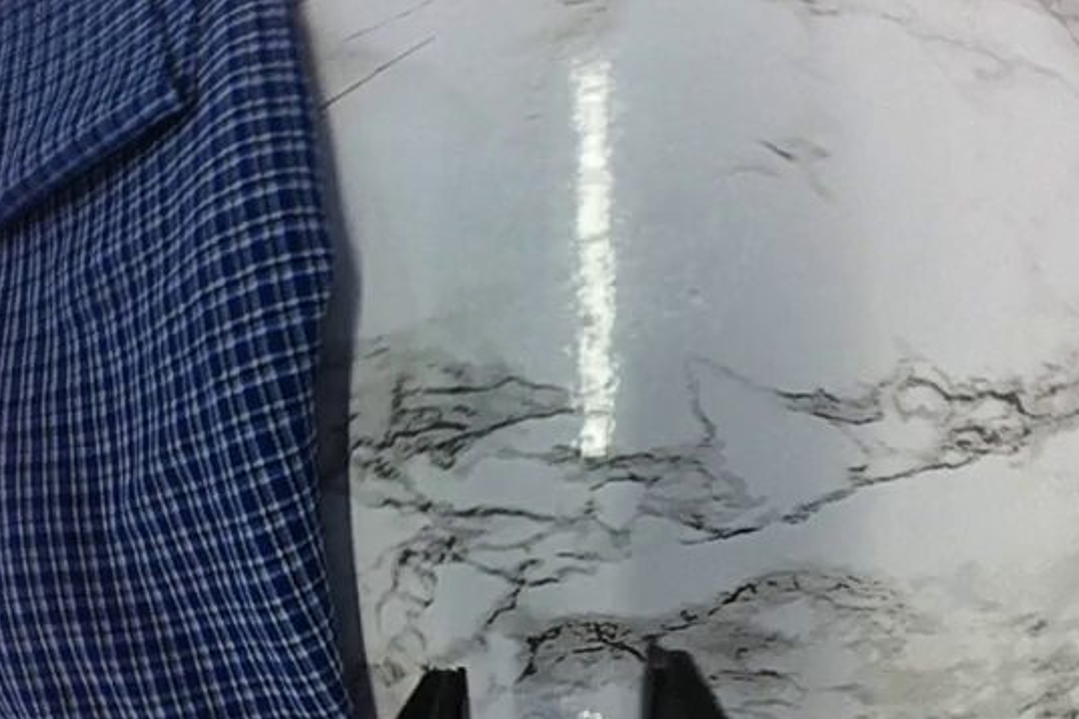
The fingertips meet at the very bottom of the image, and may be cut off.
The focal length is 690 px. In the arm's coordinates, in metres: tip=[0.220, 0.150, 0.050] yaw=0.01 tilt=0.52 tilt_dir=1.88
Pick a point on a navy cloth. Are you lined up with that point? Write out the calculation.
Navy cloth: pixel (123, 641)
Spot straight below the gripper: (575, 609)
Gap right in the picture ≈ -0.106 m
Gap up in the picture ≈ -0.016 m
Picture right, in the arm's axes = (cos(yaw), sin(yaw)) = (cos(0.01), sin(0.01)) = (1.000, 0.010)
Picture up, in the arm's axes = (-sin(yaw), cos(yaw)) = (-0.010, 1.000)
Move = gap right × picture right + gap up × picture up = -0.106 × (1.000, 0.010) + (-0.016) × (-0.010, 1.000) = (-0.106, -0.017) m
Goal = tip + move = (0.220, 0.150) + (-0.106, -0.017) = (0.114, 0.133) m
Length of the move = √((-0.106)² + (-0.017)²) = 0.107 m
Lined up (within 0.02 m)? 0.107 ≥ 0.02, so no
